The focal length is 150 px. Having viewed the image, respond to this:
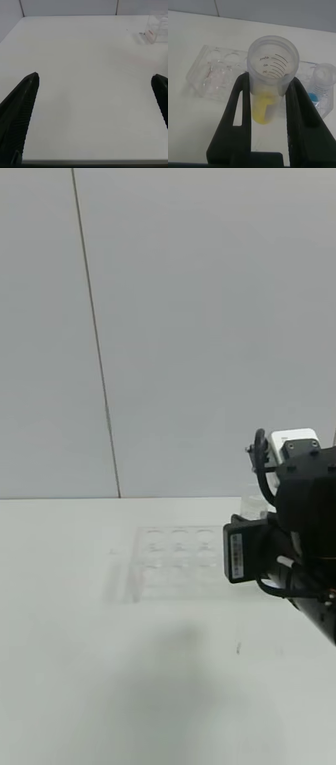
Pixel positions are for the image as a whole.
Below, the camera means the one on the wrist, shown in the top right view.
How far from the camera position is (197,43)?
421 millimetres

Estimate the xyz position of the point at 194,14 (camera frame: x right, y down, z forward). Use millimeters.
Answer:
(-181, -220, 480)

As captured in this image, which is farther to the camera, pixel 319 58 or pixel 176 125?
pixel 319 58

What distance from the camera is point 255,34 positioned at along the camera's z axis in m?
0.41

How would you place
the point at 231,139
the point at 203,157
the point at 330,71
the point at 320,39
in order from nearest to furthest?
the point at 231,139 → the point at 330,71 → the point at 203,157 → the point at 320,39

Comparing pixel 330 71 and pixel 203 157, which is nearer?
pixel 330 71

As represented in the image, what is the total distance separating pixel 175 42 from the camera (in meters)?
0.43

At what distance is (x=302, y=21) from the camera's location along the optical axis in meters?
0.40

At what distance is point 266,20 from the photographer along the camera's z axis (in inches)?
16.84

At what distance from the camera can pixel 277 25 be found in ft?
1.40

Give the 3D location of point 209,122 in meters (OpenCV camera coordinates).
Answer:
(-0.083, 0.076, 0.298)

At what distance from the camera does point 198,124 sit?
300 mm

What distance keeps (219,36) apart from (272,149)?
31.9cm

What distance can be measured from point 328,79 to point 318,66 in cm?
2.0

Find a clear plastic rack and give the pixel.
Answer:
[216,74]

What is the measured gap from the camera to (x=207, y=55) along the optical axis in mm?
382

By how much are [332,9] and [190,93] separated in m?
0.38

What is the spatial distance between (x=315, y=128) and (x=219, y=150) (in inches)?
1.93
